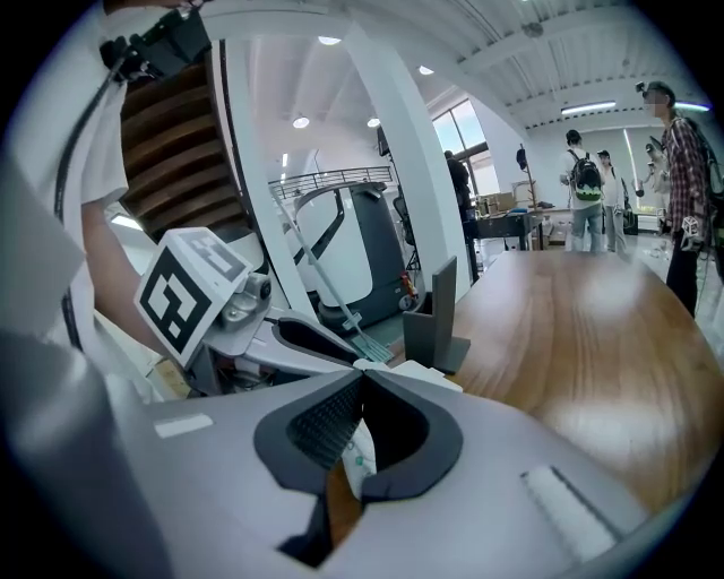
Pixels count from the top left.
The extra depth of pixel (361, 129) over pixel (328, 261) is 4231 millimeters.
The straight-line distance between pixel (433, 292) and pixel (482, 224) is 1328 millimeters.
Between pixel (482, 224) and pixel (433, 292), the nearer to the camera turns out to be pixel (433, 292).
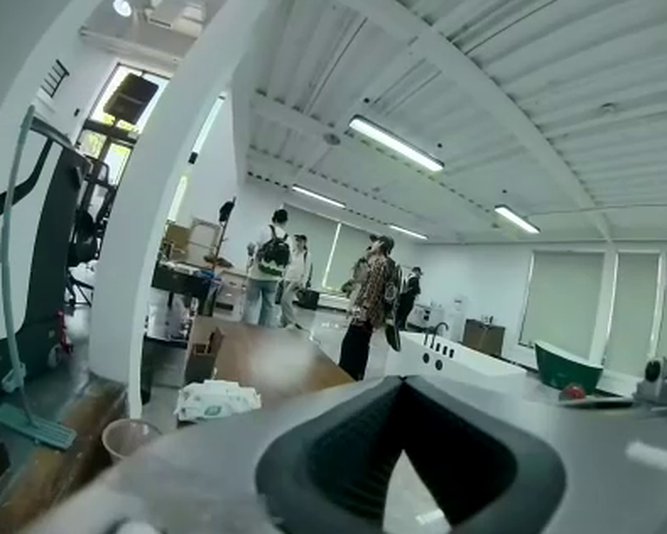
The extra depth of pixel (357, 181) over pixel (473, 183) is 1367 millimeters.
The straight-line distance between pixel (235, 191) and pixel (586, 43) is 6352 millimeters.
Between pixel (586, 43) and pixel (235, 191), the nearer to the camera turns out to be pixel (586, 43).
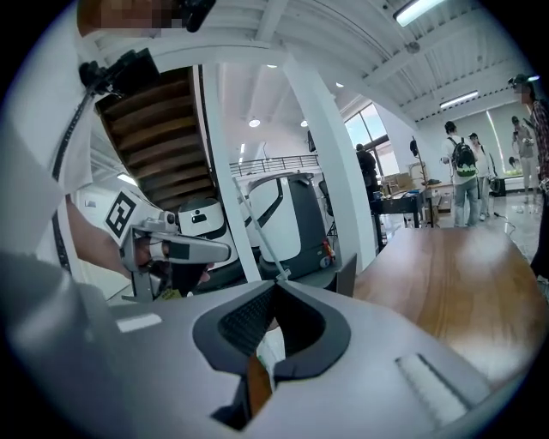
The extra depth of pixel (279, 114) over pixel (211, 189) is 3050 millimeters.
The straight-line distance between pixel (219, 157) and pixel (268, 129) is 6558 millimeters.
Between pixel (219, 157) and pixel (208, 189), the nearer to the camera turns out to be pixel (219, 157).
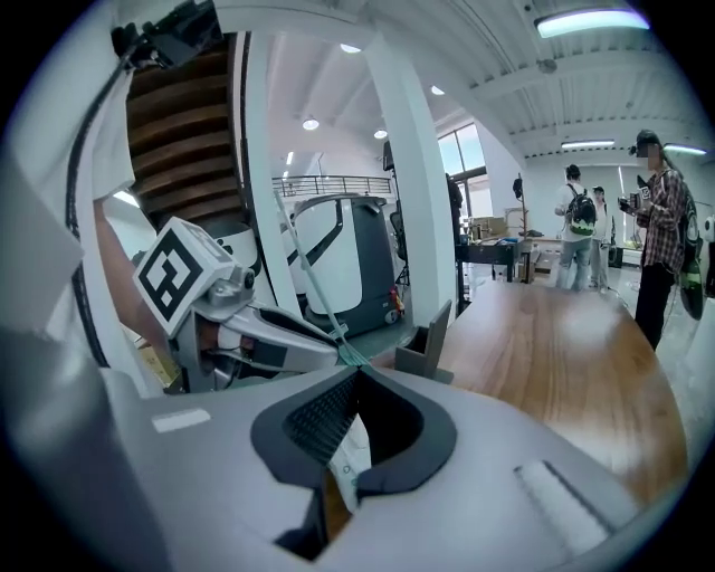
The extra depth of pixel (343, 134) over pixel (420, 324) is 4014 millimeters.
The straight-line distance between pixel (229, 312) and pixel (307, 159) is 6880 millimeters.
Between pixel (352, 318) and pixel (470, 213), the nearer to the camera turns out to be pixel (352, 318).
